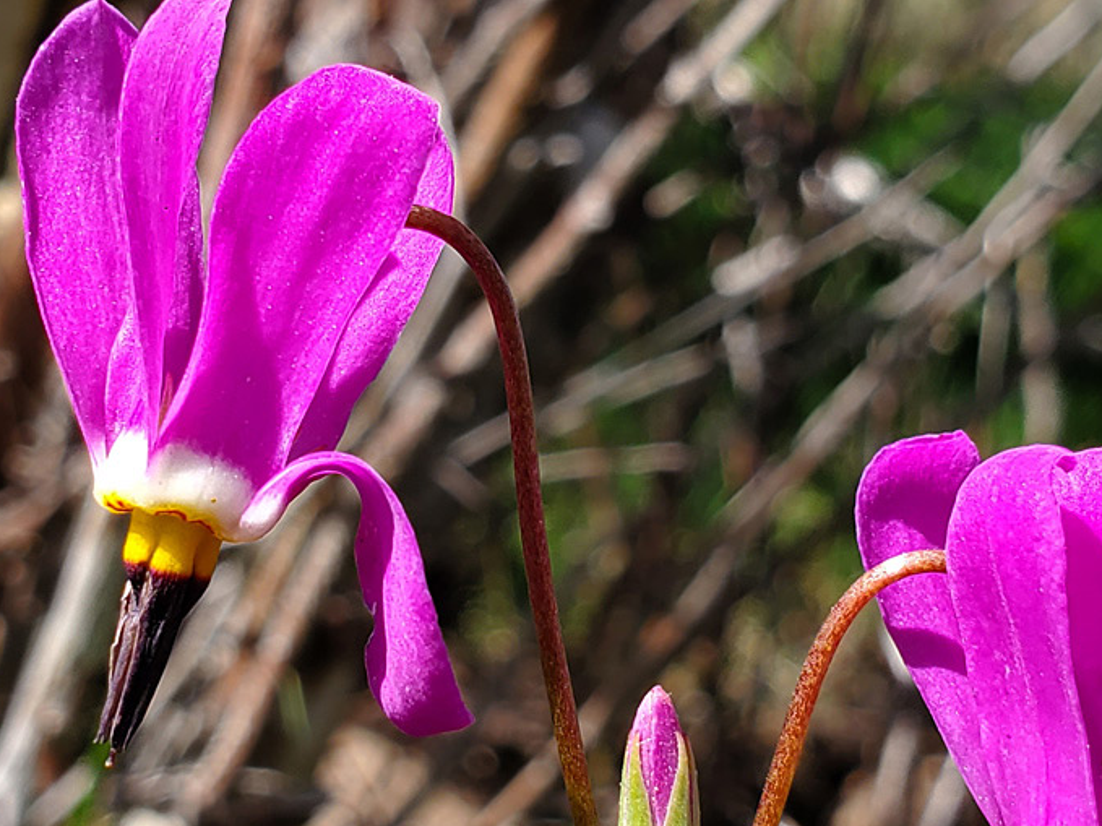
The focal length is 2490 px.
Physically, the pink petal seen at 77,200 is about 1.6 cm in length.
